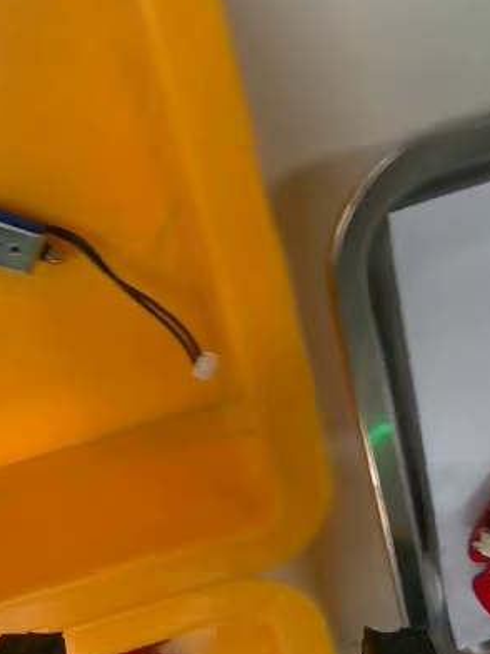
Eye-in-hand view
point (10, 399) observed depth = 22.3 cm
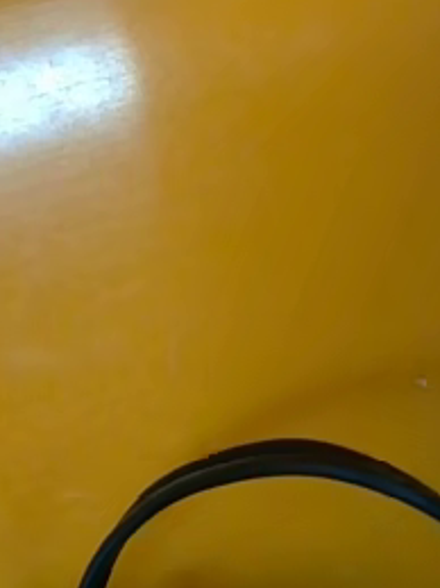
point (243, 330) observed depth = 9.7 cm
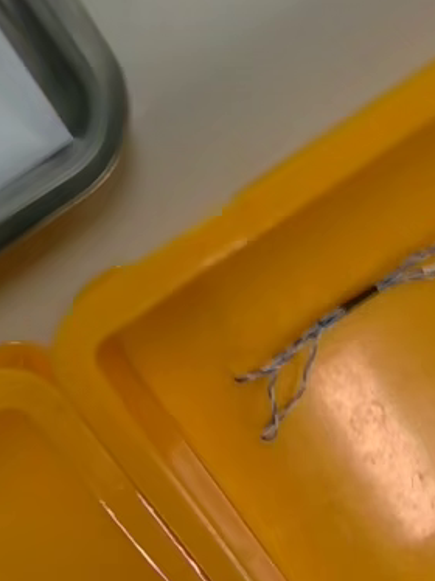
point (218, 566) observed depth = 24.6 cm
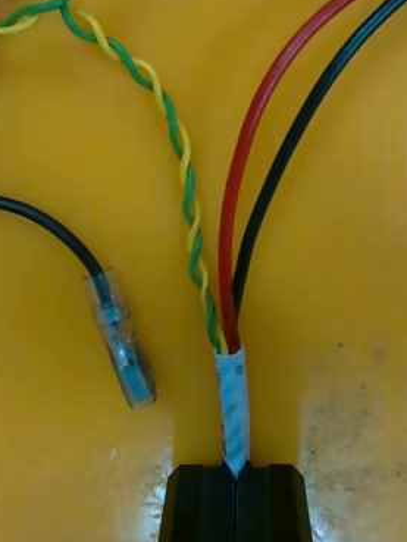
point (269, 11) observed depth = 7.5 cm
